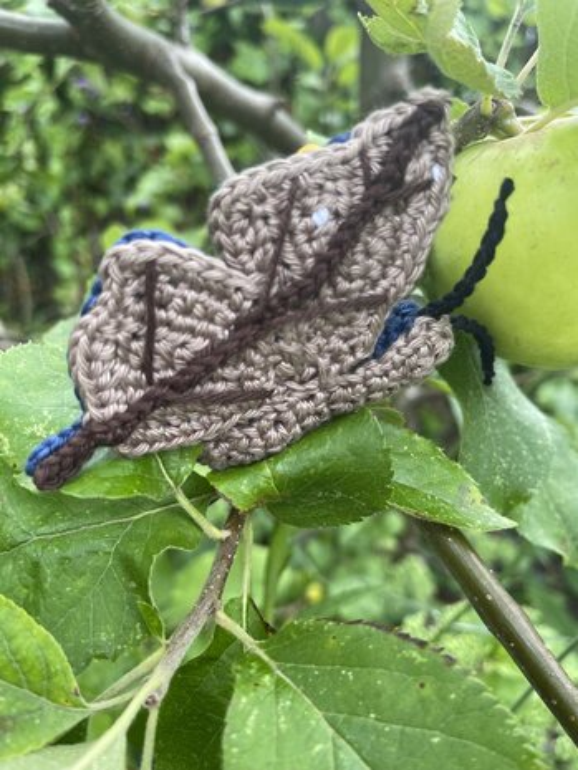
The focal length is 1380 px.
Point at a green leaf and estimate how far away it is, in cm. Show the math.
Position in the image: (363, 707)
Edge pixels: (237, 691), (522, 734)
Size in the image = √((522 - 237)² + (734 - 691)²) = 288 px
True size ≈ 7.3 cm
Distance from the camera = focal length · true size / size in the image = 1380 · 7.3 / 288 = 35.0 cm
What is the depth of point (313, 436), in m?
0.392
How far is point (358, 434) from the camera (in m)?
0.387
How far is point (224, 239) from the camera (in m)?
0.359
